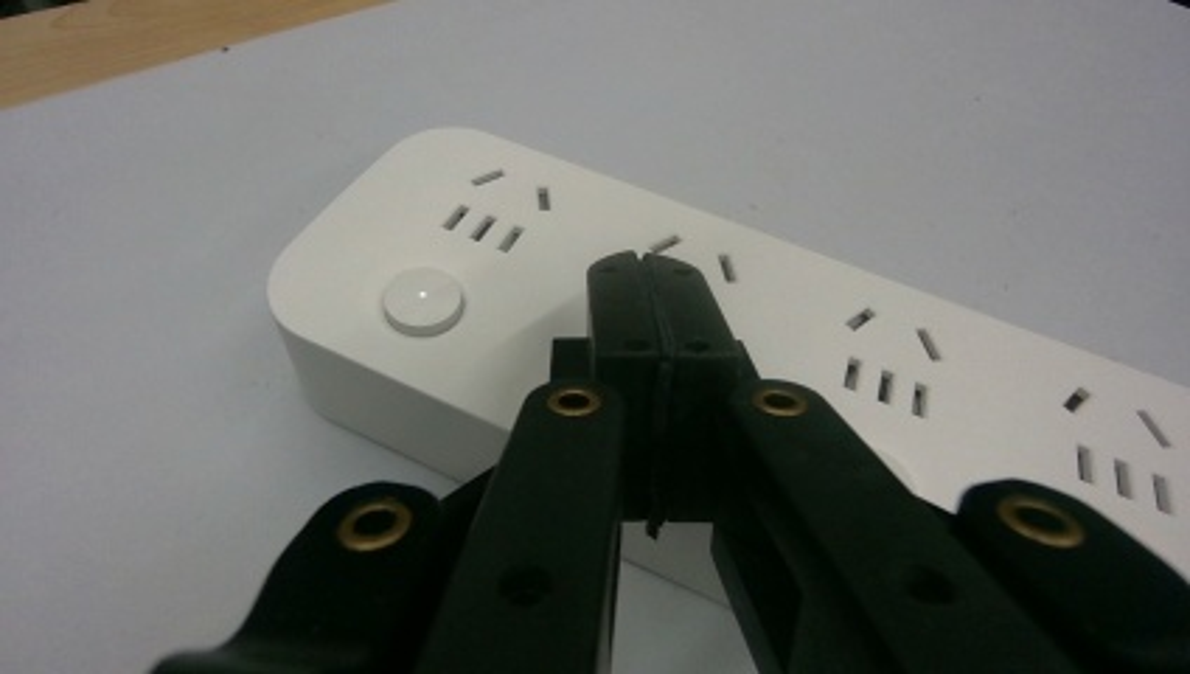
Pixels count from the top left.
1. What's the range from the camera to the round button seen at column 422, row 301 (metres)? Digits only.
0.115
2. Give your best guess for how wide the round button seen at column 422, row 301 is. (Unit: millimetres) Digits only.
14
